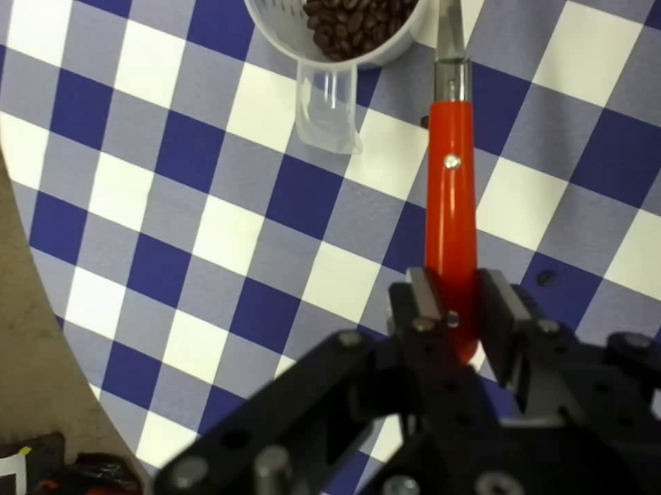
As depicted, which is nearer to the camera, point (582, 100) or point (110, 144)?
point (582, 100)

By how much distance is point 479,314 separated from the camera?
0.16 meters

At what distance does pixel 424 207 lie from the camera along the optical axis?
302 millimetres

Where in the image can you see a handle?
[326, 102]

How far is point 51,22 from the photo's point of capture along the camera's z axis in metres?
0.34

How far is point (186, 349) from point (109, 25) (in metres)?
0.22

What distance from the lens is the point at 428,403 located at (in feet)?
0.31

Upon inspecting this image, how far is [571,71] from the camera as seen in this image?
0.869ft

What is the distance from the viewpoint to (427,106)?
0.29 meters

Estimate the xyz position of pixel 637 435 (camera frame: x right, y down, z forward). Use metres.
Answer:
(0.052, 0.032, 0.083)

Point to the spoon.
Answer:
(451,199)

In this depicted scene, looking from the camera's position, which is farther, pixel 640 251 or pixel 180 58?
pixel 180 58

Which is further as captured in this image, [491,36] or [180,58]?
[180,58]

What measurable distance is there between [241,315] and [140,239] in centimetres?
8.9

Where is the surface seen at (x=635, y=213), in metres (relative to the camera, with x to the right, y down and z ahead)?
(0.169, -0.019, 0.271)

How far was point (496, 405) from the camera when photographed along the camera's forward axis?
91 millimetres

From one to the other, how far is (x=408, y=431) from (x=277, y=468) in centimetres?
4.7

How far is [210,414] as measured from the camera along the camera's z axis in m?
0.38

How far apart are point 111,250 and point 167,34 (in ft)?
0.50
